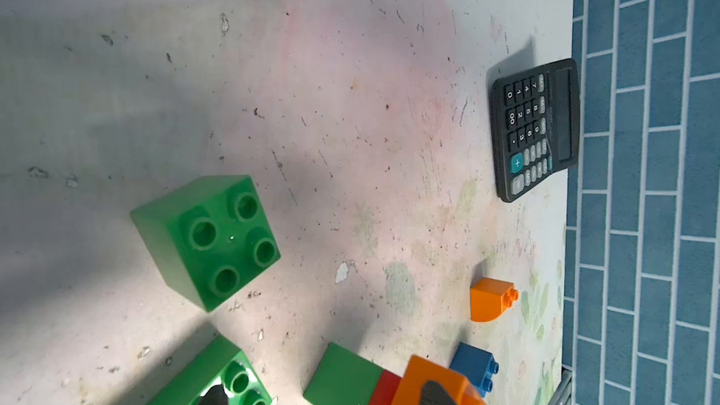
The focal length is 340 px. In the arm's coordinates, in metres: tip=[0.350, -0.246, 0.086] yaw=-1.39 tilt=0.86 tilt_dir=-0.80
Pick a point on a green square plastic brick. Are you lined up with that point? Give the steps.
Green square plastic brick: at (202, 227)
Where the gripper would land if lowered straight down: (209, 316)
Offset right in the image ≈ -0.020 m
Offset up in the image ≈ 0.041 m
Image right, in the arm's axes = (cos(yaw), sin(yaw)) = (cos(-1.39), sin(-1.39)) = (0.180, -0.984)
Image up, in the arm's axes = (-sin(yaw), cos(yaw)) = (0.984, 0.180)
Move = offset right × image right + offset up × image up = -0.020 × (0.180, -0.984) + 0.041 × (0.984, 0.180) = (0.037, 0.027) m
Target = tip + move = (0.350, -0.246) + (0.037, 0.027) = (0.387, -0.219) m
Length of the move = √(0.037² + 0.027²) = 0.046 m
Lined up (within 0.02 m)? 0.046 ≥ 0.02, so no
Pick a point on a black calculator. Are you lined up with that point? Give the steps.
Black calculator: at (534, 99)
Where the gripper would land if lowered straight down: (209, 316)
Offset right in the image ≈ 0.345 m
Offset up in the image ≈ 0.136 m
Image right, in the arm's axes = (cos(yaw), sin(yaw)) = (cos(-1.39), sin(-1.39)) = (0.180, -0.984)
Image up, in the arm's axes = (-sin(yaw), cos(yaw)) = (0.984, 0.180)
Move = offset right × image right + offset up × image up = 0.345 × (0.180, -0.984) + 0.136 × (0.984, 0.180) = (0.196, -0.315) m
Target = tip + move = (0.350, -0.246) + (0.196, -0.315) = (0.546, -0.561) m
Length of the move = √(0.196² + (-0.315)²) = 0.371 m
Lined up (within 0.02 m)? 0.371 ≥ 0.02, so no
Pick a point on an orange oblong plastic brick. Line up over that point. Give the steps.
Orange oblong plastic brick: at (494, 294)
Where the gripper would land if lowered straight down: (209, 316)
Offset right in the image ≈ 0.257 m
Offset up in the image ≈ -0.041 m (as if seen from straight overhead; perspective puts the point's pixel above the landing spot)
Image right, in the arm's axes = (cos(yaw), sin(yaw)) = (cos(-1.39), sin(-1.39)) = (0.180, -0.984)
Image up, in the arm's axes = (-sin(yaw), cos(yaw)) = (0.984, 0.180)
Move = offset right × image right + offset up × image up = 0.257 × (0.180, -0.984) + (-0.041) × (0.984, 0.180) = (0.006, -0.260) m
Target = tip + move = (0.350, -0.246) + (0.006, -0.260) = (0.356, -0.506) m
Length of the move = √(0.006² + (-0.260)²) = 0.260 m
Lined up before moving (within 0.02 m)? 0.260 ≥ 0.02, so no
